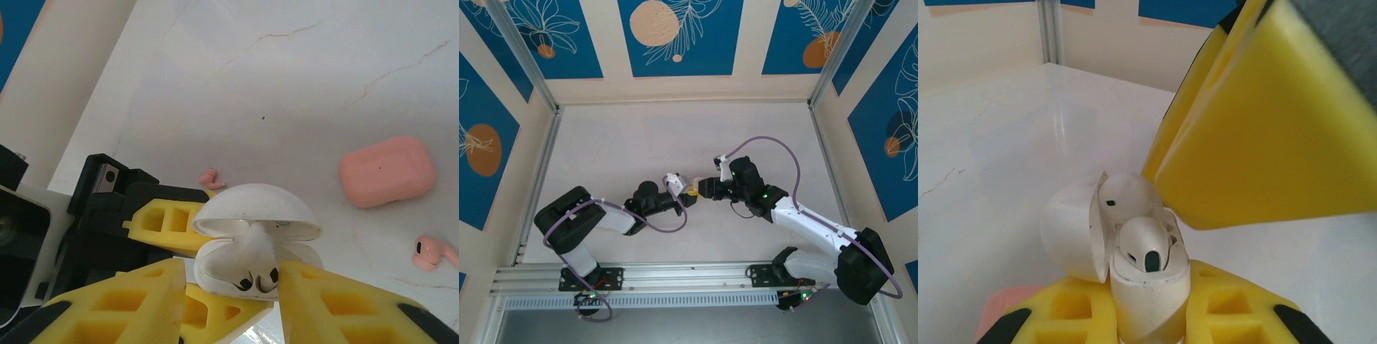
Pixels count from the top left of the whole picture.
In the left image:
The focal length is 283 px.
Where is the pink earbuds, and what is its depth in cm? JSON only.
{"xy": [430, 252], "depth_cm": 17.4}
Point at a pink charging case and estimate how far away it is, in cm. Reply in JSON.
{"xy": [387, 171], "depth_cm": 19.6}
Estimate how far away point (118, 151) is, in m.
0.46
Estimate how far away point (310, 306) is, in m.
0.06
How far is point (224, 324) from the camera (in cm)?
10.3
